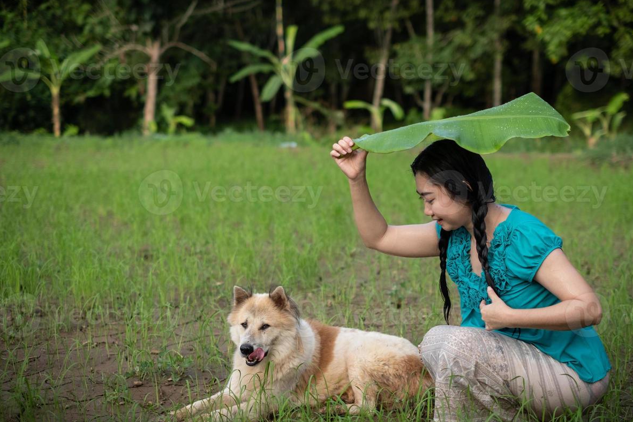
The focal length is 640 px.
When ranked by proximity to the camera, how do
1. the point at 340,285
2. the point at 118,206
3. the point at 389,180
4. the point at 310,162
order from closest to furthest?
the point at 340,285 → the point at 118,206 → the point at 389,180 → the point at 310,162

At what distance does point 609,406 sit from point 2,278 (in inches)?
168

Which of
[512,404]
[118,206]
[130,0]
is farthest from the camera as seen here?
[130,0]

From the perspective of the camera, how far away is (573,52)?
1841 cm

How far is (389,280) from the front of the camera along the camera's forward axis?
5.58m

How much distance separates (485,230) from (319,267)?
3.19 meters

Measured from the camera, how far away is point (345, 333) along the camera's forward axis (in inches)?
140

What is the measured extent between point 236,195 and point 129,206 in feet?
4.90

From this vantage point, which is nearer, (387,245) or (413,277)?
(387,245)

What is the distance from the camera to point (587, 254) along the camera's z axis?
20.2 feet

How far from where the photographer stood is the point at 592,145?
1368 centimetres

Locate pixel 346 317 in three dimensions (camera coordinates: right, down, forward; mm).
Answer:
(208, 743, 4470)

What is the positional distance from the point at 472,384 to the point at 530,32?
16.9 m

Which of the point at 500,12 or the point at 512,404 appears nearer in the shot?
the point at 512,404

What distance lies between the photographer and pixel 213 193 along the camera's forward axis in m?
8.76

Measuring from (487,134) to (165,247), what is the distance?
13.7 ft

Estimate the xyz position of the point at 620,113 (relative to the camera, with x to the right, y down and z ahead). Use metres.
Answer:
(6.99, -2.23, 14.46)

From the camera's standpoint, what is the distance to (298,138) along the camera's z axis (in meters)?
15.9

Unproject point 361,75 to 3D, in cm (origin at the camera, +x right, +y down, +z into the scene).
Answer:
(161, -486, 2298)

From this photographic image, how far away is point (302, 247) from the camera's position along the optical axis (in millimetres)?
6358

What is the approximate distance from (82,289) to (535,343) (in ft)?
11.2

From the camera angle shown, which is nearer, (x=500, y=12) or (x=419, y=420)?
(x=419, y=420)

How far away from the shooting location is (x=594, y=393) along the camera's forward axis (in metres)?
2.78
